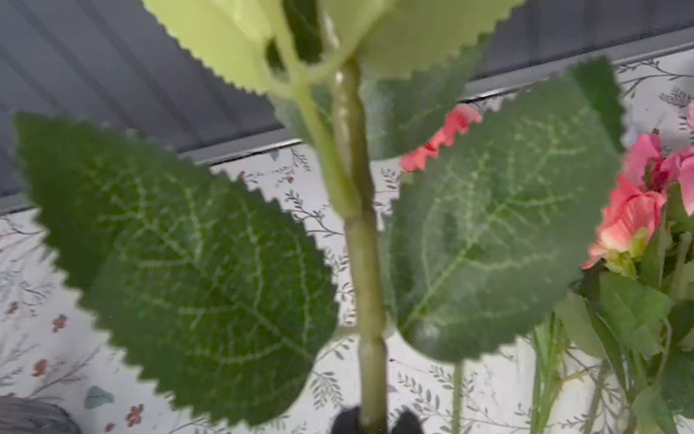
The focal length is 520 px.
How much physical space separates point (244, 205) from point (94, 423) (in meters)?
0.483

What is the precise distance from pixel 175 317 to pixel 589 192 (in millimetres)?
61

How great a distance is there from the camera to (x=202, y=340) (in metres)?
0.079

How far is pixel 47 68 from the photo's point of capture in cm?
54.0

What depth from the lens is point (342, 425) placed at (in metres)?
0.088

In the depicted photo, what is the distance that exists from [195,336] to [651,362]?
0.335m

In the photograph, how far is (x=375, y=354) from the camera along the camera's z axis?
0.087 m

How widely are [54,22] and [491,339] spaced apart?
1.767ft

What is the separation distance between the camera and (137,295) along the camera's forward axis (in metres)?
0.075

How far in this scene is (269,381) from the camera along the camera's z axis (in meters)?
0.084

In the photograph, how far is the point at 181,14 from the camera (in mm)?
76

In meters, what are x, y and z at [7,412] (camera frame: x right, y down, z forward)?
(-0.249, 0.131, 0.426)

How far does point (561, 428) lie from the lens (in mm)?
365

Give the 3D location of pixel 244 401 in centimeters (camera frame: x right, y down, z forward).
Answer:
(-1.5, 2.5, 8.2)

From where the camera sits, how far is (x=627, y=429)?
34.4 cm

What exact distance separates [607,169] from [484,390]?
348 millimetres

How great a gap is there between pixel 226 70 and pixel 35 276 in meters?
0.610

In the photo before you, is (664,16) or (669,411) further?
(664,16)

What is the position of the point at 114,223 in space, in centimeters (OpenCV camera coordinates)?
(-3.1, 0.0, 7.4)
